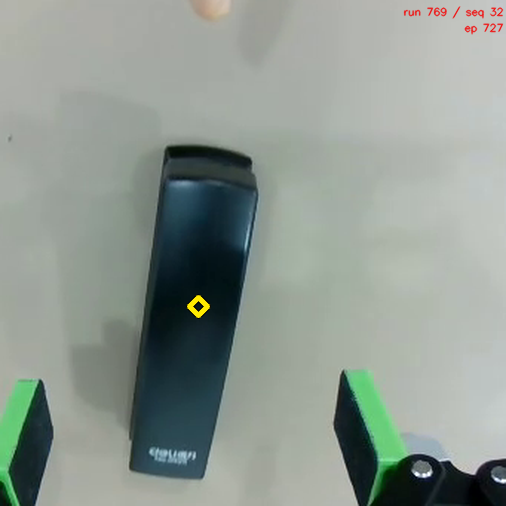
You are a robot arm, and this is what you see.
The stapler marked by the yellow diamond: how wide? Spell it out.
Three centimetres
